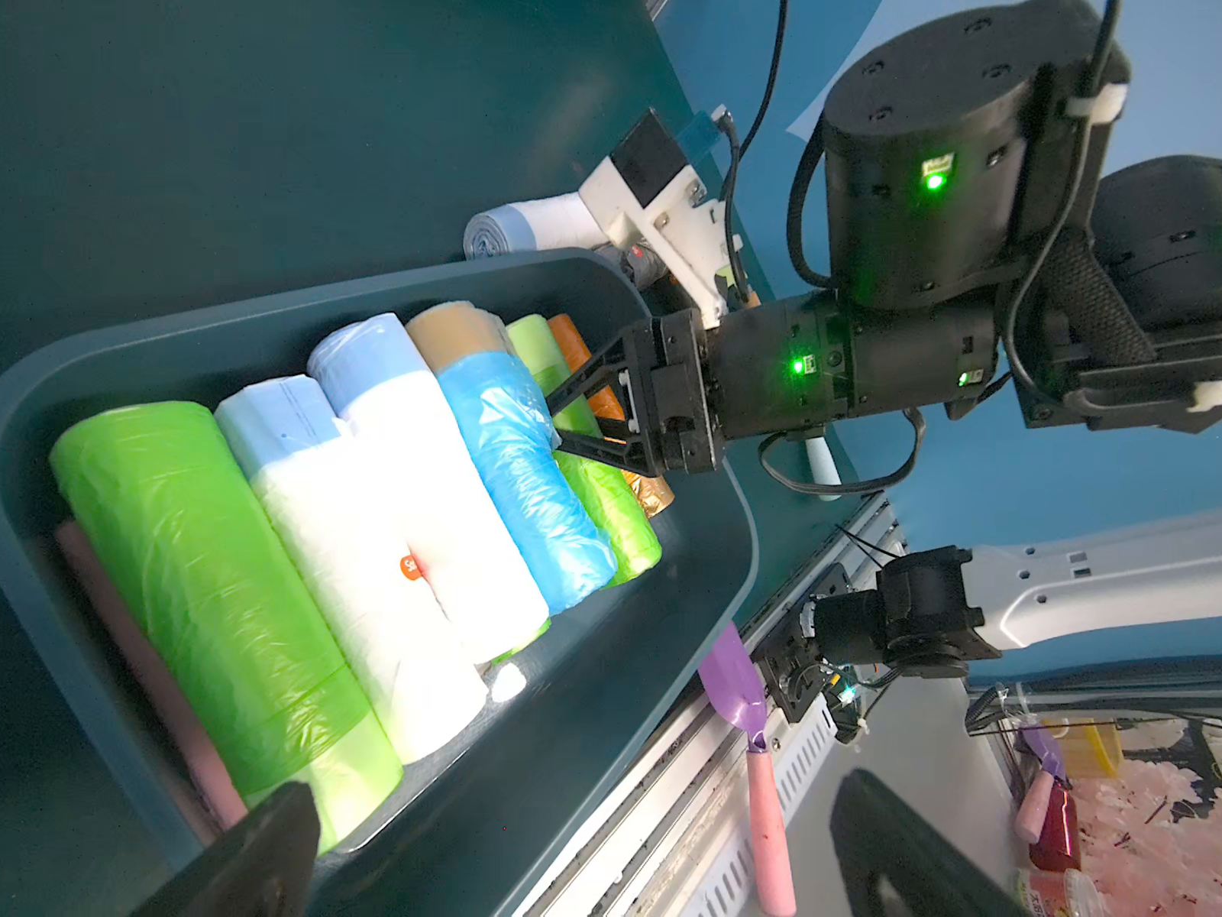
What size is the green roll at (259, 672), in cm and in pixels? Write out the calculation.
Real size ~ 14.3 cm
Opposite edges: (113, 411), (349, 832)
Apparent size = sqrt((349 - 113)**2 + (832 - 411)**2) = 483 px
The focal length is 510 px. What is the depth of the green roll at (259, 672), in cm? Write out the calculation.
Depth = focal length * real size / apparent size = 510 * 14.3 / 483 = 15.1 cm
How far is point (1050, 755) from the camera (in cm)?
74.5
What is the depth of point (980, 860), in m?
0.60
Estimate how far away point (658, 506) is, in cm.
36.5
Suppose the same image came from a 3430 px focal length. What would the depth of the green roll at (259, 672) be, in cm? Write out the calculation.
Depth = focal length * real size / apparent size = 3430 * 14.3 / 483 = 101.6 cm
